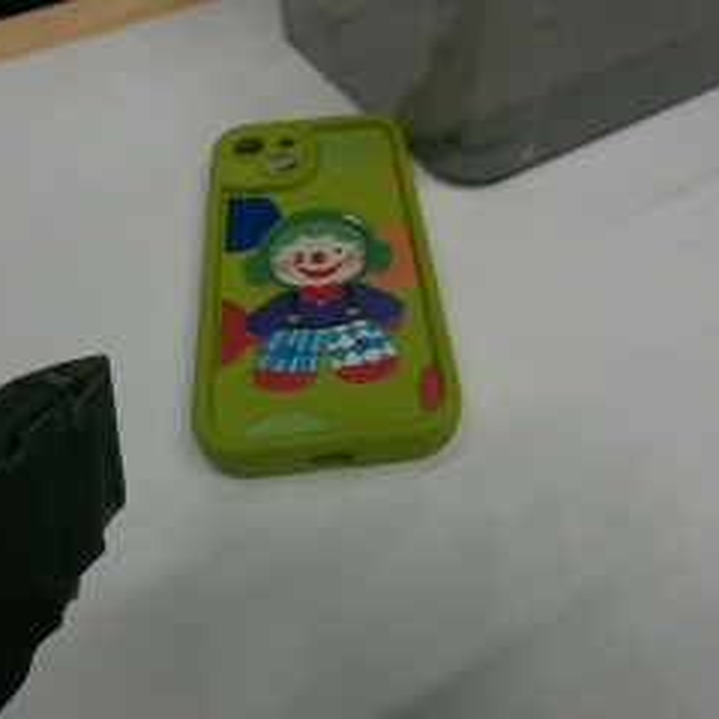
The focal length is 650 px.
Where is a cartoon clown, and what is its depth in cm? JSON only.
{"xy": [331, 319], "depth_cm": 20.2}
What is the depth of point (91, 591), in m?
0.166
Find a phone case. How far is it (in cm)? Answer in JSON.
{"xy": [328, 390], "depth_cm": 18.6}
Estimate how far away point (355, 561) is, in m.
0.168
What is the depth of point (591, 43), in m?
0.227
